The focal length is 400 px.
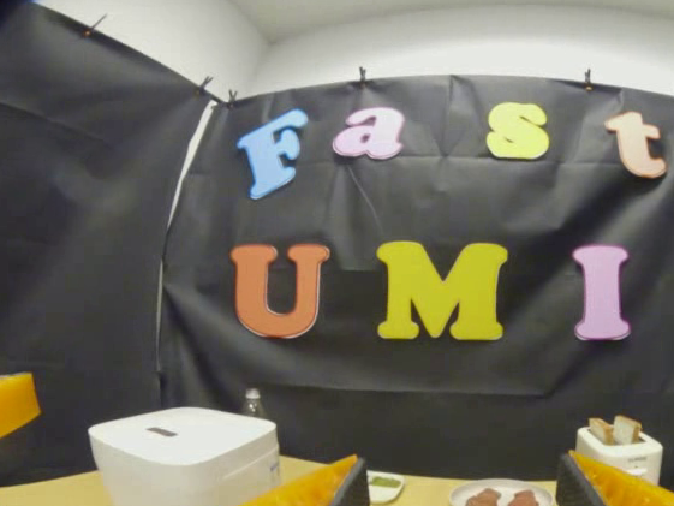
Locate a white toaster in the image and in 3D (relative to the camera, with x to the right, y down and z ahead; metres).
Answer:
[621,448], at (0.451, 0.363, 0.428)

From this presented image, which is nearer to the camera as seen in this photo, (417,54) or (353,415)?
(353,415)

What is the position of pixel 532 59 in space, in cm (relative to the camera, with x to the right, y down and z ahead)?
(72.4, -97.8, 130.4)

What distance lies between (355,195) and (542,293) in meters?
0.645

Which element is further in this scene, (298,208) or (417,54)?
(417,54)

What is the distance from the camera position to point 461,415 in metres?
0.911

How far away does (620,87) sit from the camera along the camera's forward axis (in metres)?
1.050

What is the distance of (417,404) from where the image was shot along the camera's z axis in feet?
3.158

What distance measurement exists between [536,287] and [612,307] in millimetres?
227

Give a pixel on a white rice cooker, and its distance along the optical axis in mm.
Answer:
(185, 462), 406 mm

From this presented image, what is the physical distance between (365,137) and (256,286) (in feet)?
2.066

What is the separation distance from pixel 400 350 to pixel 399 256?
29.8cm

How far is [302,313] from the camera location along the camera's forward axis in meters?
1.113

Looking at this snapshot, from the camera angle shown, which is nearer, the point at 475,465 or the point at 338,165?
the point at 475,465

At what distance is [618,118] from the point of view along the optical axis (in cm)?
99.2

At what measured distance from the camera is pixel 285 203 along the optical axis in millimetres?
1212

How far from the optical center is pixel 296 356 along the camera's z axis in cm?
109.1

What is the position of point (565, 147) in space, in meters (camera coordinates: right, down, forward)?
(0.685, -0.414, 1.036)

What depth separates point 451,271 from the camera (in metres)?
1.030
